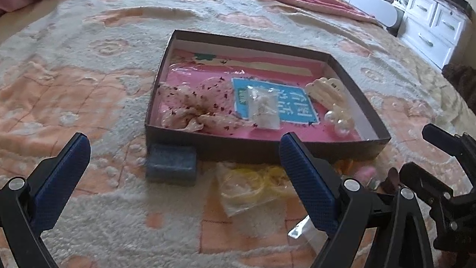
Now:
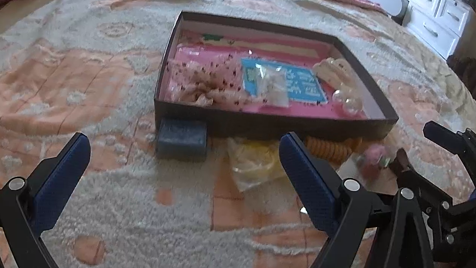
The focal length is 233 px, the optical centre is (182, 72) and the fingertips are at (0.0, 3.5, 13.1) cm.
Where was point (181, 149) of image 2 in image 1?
[172, 173]
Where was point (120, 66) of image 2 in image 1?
[112, 86]
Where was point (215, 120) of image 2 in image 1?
[205, 145]
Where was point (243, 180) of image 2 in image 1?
[232, 205]
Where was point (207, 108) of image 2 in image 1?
[197, 133]
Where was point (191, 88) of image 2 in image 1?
[182, 113]
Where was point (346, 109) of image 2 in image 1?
[338, 129]
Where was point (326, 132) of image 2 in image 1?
[317, 154]
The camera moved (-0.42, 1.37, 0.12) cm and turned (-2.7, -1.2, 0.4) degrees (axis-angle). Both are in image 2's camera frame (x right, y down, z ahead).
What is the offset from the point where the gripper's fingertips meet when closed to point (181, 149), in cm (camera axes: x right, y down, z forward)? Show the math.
Same point in image 1: (172, 173)
Lens distortion: too large to triangulate
Estimated depth ≈ 18.4 cm
Right of the camera ≈ -0.1 cm
Down from the camera ≈ 6.3 cm
Offset = (right, down, depth) - fingertips = (-0.1, 6.3, 18.4) - (0.0, 3.5, 13.1) = (-0.1, 2.8, 5.3) cm
Between the fingers? no
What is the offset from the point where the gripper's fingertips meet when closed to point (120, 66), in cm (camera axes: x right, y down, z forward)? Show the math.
Same point in image 1: (112, 86)
Lens distortion: small
Without the rotation = (112, 86) rotated by (2.7, 1.2, -0.4) degrees = (117, 75)
Shift in y = 75 - 66 = 9 px, too small to triangulate
Estimated depth ≈ 30.9 cm
Right of the camera ≈ -8.5 cm
Down from the camera ≈ -0.8 cm
Offset = (right, down, depth) - fingertips = (-8.5, -0.8, 30.9) - (0.0, 3.5, 13.1) = (-8.5, -4.3, 17.8) cm
Between the fingers? no
